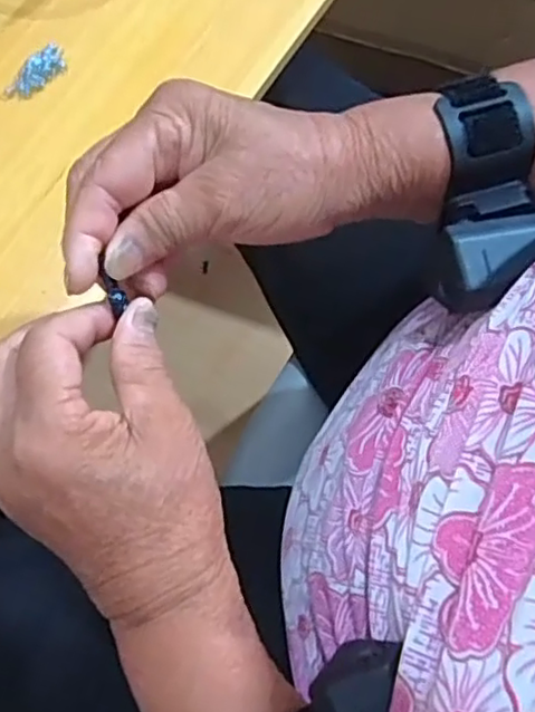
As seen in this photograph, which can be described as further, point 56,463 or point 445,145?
point 445,145

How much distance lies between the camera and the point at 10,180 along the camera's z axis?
412 millimetres

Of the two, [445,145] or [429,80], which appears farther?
[429,80]

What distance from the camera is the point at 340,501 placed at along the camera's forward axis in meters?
0.318

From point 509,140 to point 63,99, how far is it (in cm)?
27.2

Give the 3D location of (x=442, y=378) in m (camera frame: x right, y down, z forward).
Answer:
(0.071, 0.009, 0.302)

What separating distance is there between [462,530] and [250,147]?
0.158 meters

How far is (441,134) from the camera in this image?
0.293 metres

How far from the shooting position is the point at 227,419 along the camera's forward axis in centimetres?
90.7

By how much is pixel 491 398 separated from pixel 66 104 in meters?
0.316

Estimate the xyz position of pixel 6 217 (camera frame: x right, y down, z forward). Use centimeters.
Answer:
(-15.4, -8.2, 40.4)

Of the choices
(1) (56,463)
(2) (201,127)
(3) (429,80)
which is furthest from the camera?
(3) (429,80)

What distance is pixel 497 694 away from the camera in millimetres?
192

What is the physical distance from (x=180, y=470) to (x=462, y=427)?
0.337 ft

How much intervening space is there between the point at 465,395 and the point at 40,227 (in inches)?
10.24

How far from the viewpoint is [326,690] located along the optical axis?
236mm

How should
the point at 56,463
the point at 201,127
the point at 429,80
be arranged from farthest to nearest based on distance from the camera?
the point at 429,80
the point at 201,127
the point at 56,463

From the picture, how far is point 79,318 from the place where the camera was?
0.279m

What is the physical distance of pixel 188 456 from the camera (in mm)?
264

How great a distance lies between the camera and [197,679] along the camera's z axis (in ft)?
0.803

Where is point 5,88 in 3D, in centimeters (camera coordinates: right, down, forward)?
(-16.4, -16.7, 42.8)

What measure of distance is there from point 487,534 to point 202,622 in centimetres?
10.2
